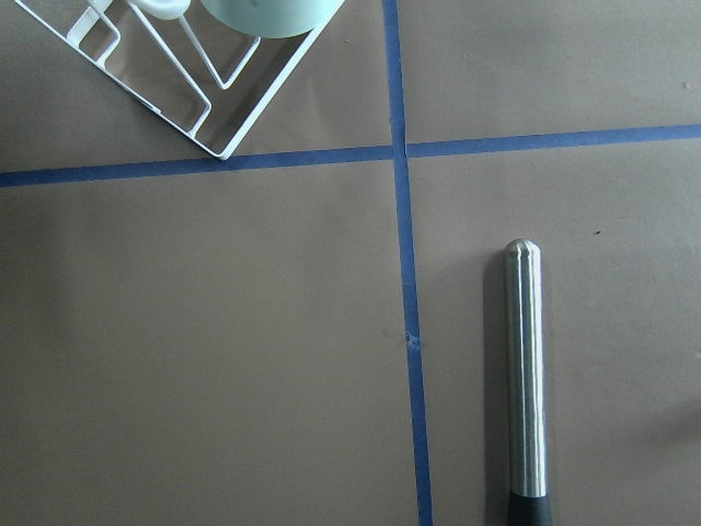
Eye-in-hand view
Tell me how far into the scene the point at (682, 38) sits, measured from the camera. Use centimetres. 35.7
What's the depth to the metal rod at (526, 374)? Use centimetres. 34.2
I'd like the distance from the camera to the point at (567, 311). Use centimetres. 35.9
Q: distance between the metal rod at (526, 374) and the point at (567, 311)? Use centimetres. 5.6
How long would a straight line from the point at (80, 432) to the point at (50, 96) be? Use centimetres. 23.1
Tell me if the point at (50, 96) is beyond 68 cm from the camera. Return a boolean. False
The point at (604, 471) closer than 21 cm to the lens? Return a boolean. False
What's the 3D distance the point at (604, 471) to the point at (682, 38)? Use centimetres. 31.2
